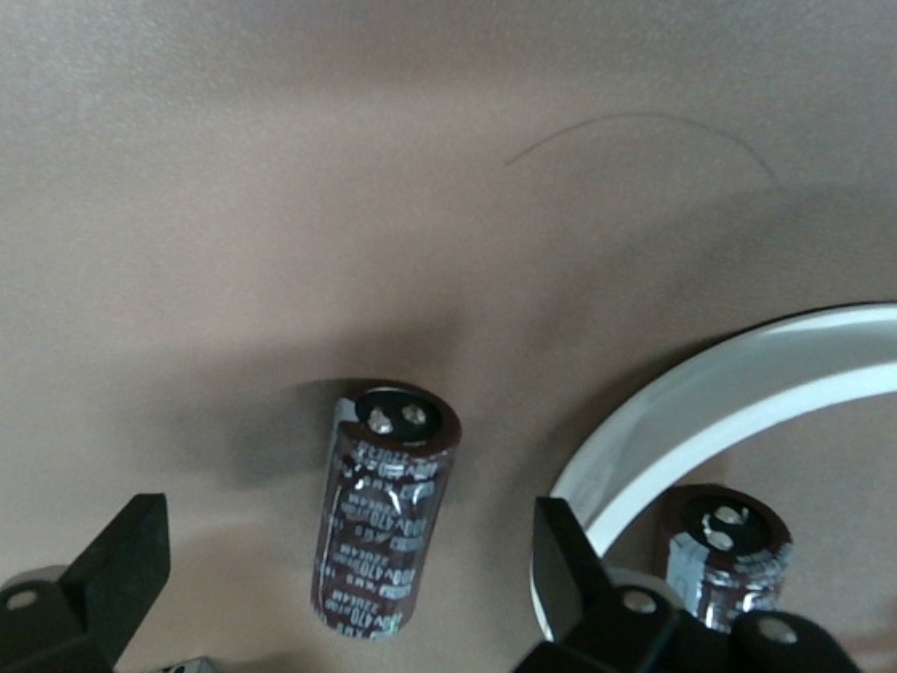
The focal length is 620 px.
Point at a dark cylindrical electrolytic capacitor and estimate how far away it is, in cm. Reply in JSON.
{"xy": [396, 431], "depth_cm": 14.2}
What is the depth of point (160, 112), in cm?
13.1
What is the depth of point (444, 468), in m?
0.14
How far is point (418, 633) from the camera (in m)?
0.20
